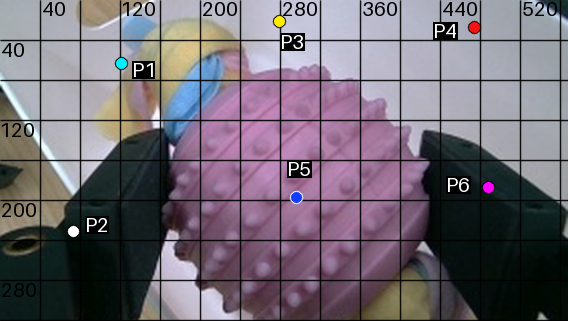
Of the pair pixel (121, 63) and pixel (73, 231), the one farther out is pixel (121, 63).
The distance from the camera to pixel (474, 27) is 20.4 cm.
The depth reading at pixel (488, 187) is 7.4 cm.
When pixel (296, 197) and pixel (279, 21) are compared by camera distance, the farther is pixel (279, 21).
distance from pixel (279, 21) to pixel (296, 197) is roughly 24.7 cm
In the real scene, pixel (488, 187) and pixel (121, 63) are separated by 23.7 cm, point to point.
